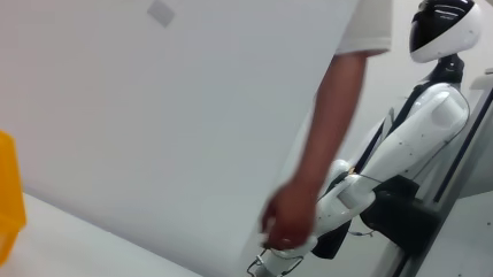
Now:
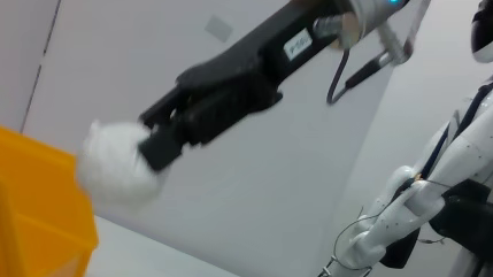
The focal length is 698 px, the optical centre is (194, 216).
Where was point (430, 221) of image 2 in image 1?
[361, 214]
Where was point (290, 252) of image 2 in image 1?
[220, 239]
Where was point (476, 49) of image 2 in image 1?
[413, 49]
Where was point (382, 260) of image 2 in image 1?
[313, 250]
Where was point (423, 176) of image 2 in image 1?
[356, 170]
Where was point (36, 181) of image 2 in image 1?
out of view
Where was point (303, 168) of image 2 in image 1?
[238, 157]
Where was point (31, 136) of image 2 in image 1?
out of view
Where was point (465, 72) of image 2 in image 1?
[403, 71]
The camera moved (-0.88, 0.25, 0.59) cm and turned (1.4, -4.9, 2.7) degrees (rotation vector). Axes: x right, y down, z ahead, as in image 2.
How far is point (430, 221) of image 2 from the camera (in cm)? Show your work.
Match in image 1: (361, 214)
Lens distortion: small
Corrected for the turn = (361, 214) rotated by (-1.4, 4.9, -2.7) degrees = (426, 222)
Parallax in x = 426 - 430 = -4 px, too small to triangulate
Estimated depth ≈ 201.3 cm
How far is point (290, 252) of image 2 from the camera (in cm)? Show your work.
Match in image 1: (220, 239)
Lens distortion: small
Corrected for the turn = (220, 239) rotated by (-1.4, 4.9, -2.7) degrees = (282, 254)
Parallax in x = 282 - 290 = -8 px, too small to triangulate
Estimated depth ≈ 85.1 cm
